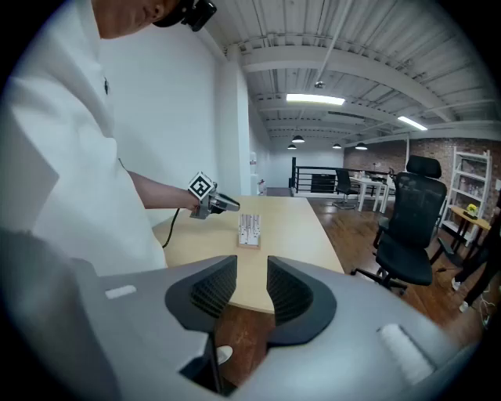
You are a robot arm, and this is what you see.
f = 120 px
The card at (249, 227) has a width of 8.8 centimeters.
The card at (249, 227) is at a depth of 48.3 centimeters.
